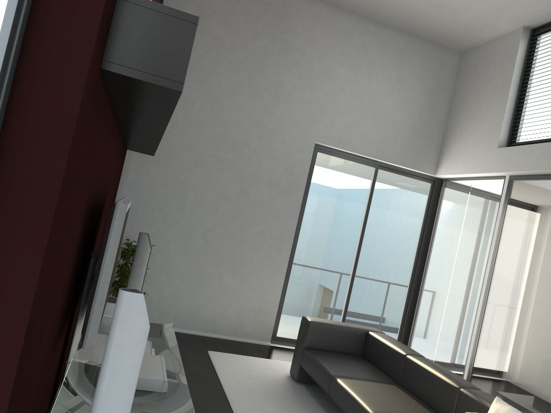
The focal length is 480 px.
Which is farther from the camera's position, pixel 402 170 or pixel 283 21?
pixel 402 170

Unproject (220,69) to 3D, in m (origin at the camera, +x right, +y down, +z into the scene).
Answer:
(-0.68, -1.68, 5.86)

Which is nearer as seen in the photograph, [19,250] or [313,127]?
[19,250]

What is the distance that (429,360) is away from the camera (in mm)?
4253

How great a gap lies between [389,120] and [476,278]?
2.34 m

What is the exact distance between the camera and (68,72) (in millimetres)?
1493

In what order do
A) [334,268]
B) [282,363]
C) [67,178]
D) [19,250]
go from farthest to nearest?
[334,268] > [282,363] > [67,178] > [19,250]

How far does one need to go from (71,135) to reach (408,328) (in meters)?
6.17

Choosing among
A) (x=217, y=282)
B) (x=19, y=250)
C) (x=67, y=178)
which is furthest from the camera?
(x=217, y=282)

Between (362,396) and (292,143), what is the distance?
11.0 ft

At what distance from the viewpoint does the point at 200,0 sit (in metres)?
5.77

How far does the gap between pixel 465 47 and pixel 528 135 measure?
181 cm

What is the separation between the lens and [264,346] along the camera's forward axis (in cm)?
606

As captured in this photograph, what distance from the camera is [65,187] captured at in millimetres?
1597

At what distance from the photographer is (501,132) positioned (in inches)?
223

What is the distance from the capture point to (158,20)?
180 centimetres

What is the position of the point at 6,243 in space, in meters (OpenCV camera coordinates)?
(-0.82, 0.11, 1.46)

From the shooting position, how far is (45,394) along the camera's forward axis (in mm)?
2615

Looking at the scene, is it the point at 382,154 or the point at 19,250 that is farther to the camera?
the point at 382,154

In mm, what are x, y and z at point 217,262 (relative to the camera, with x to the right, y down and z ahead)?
(-719, 699, 5932)

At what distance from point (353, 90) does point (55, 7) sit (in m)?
5.26

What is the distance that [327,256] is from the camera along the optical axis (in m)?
6.45

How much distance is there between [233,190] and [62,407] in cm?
380
